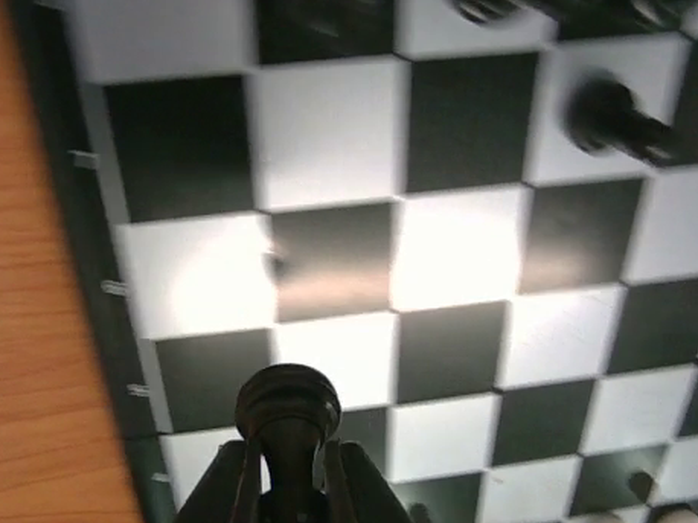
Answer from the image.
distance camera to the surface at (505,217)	0.15 m
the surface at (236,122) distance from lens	0.12 m
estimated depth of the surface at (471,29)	0.12 m
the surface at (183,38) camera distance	0.11 m
